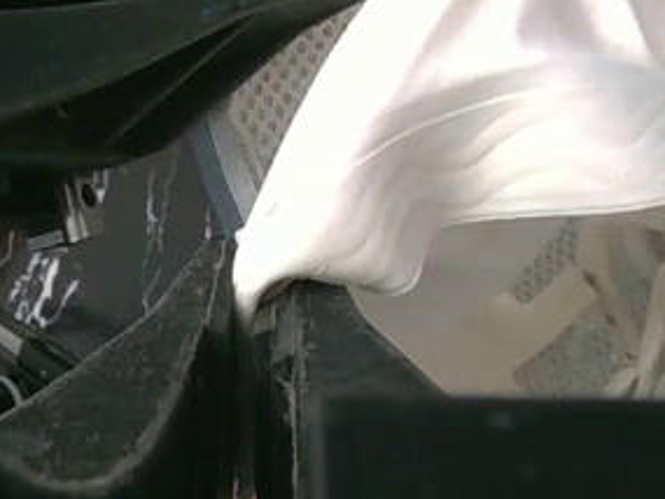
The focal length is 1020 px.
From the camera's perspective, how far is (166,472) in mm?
70

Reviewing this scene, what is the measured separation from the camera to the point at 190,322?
105 millimetres

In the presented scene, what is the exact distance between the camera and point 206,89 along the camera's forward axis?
0.23m

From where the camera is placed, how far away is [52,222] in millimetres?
229

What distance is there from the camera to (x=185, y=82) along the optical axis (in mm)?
223

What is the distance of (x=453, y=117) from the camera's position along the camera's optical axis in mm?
137

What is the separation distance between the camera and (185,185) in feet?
1.65

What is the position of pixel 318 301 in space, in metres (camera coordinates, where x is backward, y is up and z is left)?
(-0.113, -0.005, 0.002)

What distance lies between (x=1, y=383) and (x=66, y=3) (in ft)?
1.37

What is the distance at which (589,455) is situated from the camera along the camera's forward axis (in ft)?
0.11

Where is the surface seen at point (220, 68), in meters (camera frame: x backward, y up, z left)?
(-0.225, 0.041, 0.025)

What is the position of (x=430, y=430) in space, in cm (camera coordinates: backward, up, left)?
(-3.6, -0.6, -0.3)

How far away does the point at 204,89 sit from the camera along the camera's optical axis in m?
0.23
